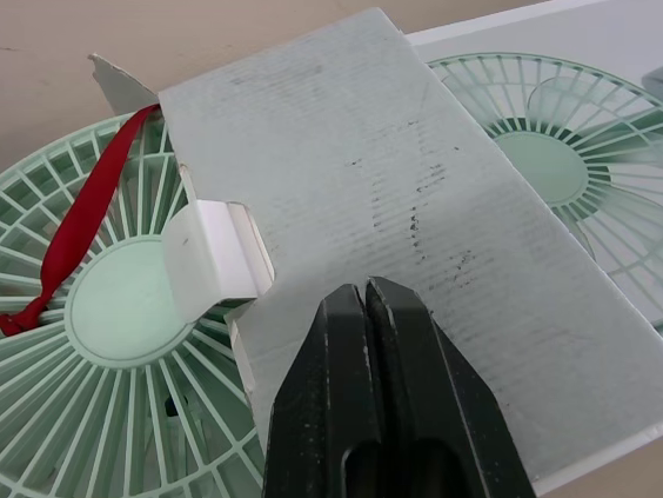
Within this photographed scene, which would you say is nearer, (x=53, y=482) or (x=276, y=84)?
(x=53, y=482)

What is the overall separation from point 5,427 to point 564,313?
0.128 m

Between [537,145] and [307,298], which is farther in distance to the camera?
[537,145]

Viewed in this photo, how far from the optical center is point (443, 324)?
0.328ft

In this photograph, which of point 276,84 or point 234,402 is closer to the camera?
point 234,402

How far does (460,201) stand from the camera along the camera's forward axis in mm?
121

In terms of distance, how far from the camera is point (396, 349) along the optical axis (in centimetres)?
6.8

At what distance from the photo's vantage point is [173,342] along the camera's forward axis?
11.2 cm

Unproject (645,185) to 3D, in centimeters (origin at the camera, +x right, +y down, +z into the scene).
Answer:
(8.8, -1.8, 13.0)

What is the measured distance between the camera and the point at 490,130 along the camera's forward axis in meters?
0.141

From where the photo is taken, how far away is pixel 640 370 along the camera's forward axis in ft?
0.302

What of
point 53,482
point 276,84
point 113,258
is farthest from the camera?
point 276,84

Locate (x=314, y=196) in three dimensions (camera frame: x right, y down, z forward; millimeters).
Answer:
(-5, -14, 123)

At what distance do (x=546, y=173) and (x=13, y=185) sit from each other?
16.2 cm

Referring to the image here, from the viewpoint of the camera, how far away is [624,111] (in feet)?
0.480

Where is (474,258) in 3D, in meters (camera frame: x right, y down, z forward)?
(0.034, 0.002, 0.109)

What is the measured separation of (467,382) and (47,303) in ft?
0.358

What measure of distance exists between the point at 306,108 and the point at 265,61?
2.7 cm

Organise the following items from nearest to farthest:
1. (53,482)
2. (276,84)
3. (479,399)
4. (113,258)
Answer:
1. (479,399)
2. (53,482)
3. (113,258)
4. (276,84)

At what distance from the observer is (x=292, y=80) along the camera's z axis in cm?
14.7

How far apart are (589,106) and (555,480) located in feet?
0.381

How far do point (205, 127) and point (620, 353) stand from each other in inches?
4.82

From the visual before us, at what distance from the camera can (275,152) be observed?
0.434 feet
